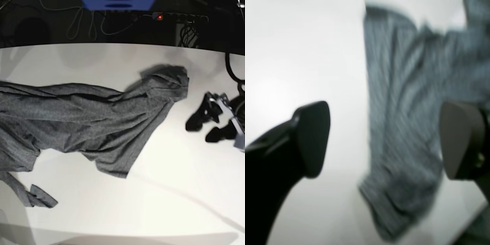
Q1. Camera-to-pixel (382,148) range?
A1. 25.3 cm

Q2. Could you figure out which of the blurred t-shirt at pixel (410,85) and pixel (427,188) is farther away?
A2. the blurred t-shirt at pixel (410,85)

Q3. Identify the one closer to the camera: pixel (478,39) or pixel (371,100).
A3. pixel (371,100)

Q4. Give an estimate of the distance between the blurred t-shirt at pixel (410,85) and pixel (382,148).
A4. 12.3 cm

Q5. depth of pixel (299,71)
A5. 26.1 cm

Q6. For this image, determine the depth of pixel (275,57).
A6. 25.8 cm

